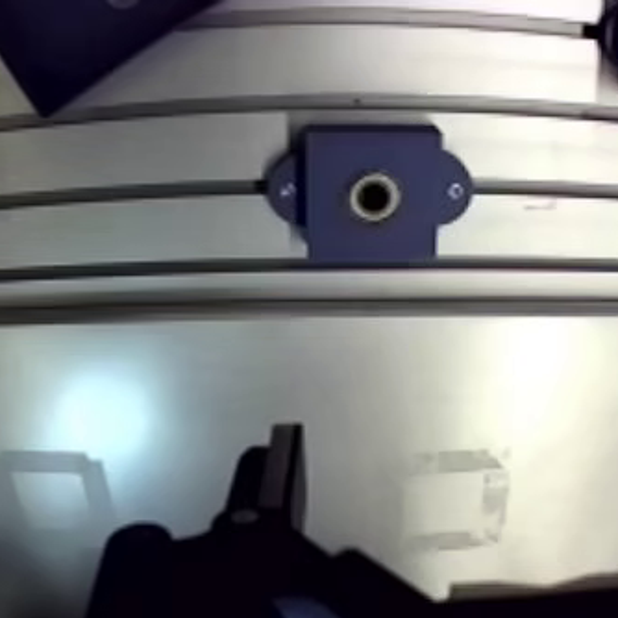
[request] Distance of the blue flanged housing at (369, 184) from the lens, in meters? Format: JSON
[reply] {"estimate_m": 0.386}
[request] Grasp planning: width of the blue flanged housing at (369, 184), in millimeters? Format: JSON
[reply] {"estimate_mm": 78}
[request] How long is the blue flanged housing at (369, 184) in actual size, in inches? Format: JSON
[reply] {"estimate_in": 4.7}
